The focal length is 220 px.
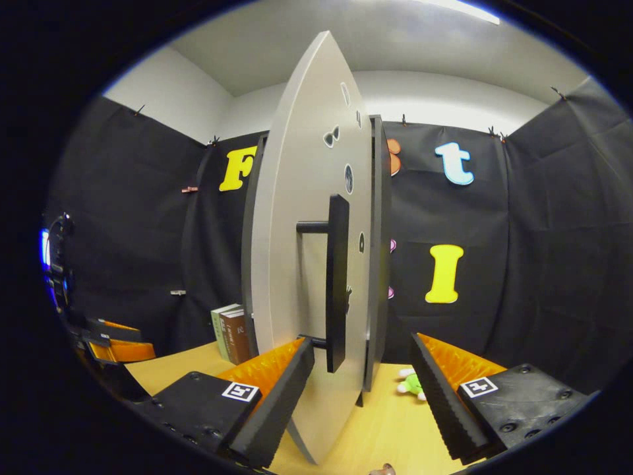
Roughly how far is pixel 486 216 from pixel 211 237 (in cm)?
154.3

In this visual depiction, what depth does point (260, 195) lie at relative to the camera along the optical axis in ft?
0.402

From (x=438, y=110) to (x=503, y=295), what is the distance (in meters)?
1.342

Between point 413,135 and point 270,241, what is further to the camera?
point 413,135

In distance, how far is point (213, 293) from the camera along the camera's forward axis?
118.5cm

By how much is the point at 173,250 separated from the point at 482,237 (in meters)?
1.770

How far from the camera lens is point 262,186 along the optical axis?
0.123 m

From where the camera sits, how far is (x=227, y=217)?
119.1 centimetres

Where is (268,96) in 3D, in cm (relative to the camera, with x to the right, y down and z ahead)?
(-47.1, -132.3, 137.8)

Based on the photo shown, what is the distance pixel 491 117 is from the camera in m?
0.863

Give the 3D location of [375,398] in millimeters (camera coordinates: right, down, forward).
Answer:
(161, 610, 488)

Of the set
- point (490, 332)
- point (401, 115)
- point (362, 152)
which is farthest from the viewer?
point (401, 115)

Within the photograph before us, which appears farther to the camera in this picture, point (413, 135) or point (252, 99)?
point (252, 99)

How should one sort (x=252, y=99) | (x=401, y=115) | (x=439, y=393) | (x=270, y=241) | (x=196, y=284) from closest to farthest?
(x=439, y=393)
(x=270, y=241)
(x=401, y=115)
(x=196, y=284)
(x=252, y=99)

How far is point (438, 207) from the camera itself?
847mm

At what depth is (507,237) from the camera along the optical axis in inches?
28.78

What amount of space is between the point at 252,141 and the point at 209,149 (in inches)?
16.76

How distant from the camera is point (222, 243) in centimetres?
118.8

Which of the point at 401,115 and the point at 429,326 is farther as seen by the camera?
the point at 401,115

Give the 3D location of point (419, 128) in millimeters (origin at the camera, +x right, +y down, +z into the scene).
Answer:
(534, -696, 927)

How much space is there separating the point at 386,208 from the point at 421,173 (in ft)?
1.791

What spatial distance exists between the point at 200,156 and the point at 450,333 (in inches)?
80.73

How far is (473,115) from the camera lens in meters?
0.898
